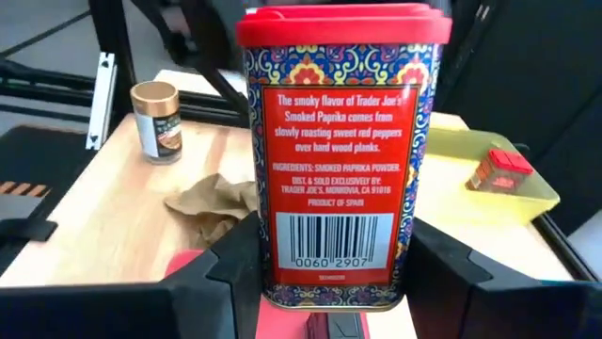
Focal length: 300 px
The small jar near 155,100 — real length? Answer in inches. 4.8
